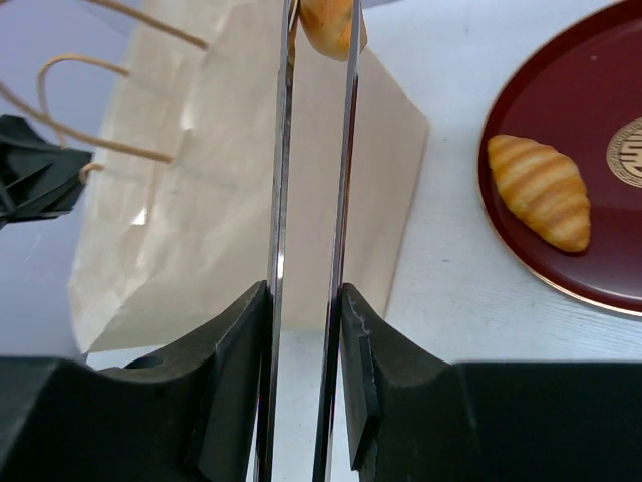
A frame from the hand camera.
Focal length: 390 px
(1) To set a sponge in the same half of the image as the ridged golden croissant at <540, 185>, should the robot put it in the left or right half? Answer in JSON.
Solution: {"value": "right"}
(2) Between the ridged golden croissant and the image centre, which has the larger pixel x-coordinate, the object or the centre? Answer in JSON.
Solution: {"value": "the object"}
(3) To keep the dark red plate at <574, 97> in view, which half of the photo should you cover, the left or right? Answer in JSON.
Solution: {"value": "left"}
